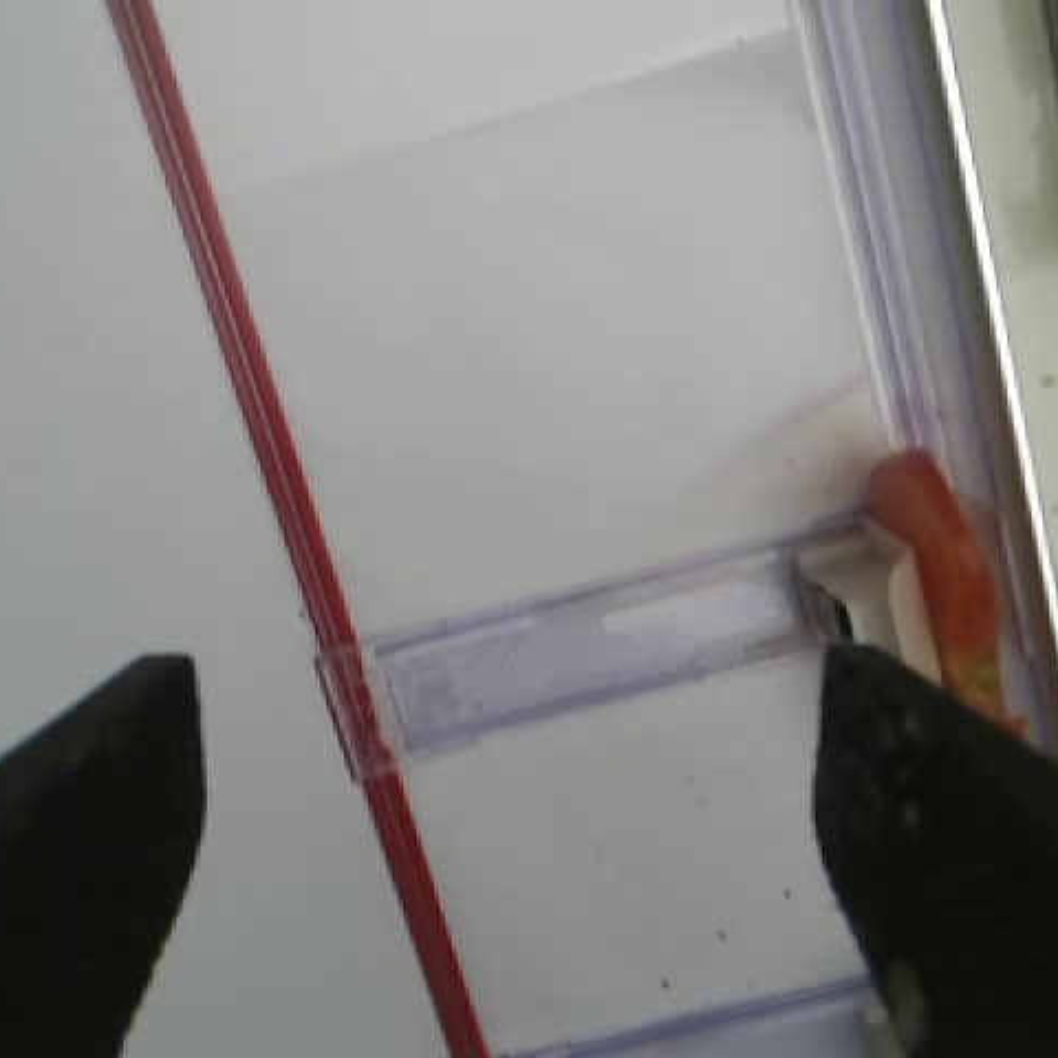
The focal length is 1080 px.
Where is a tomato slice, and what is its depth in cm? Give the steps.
Position in the image: (913, 505)
Opposite edges: (928, 607), (995, 578)
Size in the image = √((995 − 928)² + (607 − 578)²) = 73 px
True size ≈ 1.5 cm
Distance = focal length × true size / size in the image = 1080 × 1.5 / 73 = 22.2 cm
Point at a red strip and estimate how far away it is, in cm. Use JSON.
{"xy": [292, 508], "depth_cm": 29.6}
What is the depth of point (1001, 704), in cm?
24.7
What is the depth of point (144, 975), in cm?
10.5
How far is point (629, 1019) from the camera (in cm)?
32.5
